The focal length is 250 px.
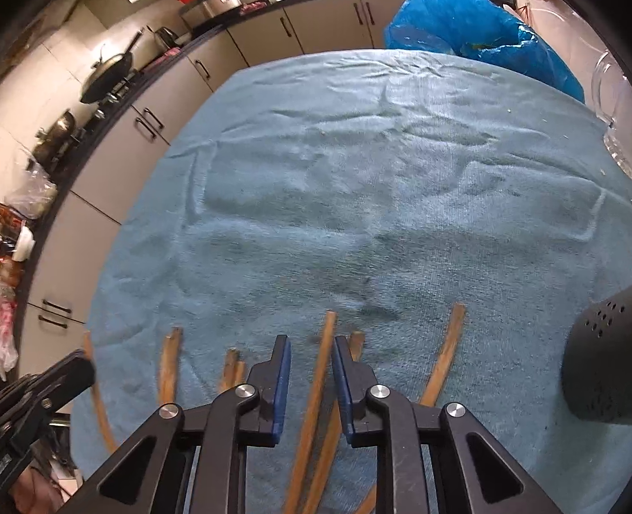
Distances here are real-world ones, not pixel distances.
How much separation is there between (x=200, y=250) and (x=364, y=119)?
7.13 inches

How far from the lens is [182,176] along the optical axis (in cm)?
24.5

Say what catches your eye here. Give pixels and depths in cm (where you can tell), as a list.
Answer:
- dark perforated holder (604, 363)
- cloth (354, 199): 16.7 cm

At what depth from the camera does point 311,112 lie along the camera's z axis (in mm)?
226

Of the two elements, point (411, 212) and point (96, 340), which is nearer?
point (411, 212)

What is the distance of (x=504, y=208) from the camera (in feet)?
0.44

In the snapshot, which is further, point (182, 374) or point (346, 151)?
point (346, 151)

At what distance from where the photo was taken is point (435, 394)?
0.10m

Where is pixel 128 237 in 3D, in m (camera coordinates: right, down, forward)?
(-0.218, -0.028, 0.234)

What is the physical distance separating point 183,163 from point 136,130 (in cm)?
77.7

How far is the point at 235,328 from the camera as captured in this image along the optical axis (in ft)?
0.50

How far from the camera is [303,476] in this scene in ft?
0.33

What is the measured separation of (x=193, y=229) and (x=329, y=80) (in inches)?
9.08

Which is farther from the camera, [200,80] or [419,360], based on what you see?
[200,80]

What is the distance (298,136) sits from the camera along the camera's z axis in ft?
0.70

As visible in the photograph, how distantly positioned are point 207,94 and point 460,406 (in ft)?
4.47

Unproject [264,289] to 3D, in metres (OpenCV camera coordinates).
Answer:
(-0.033, 0.021, 0.157)

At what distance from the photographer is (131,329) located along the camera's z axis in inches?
7.02
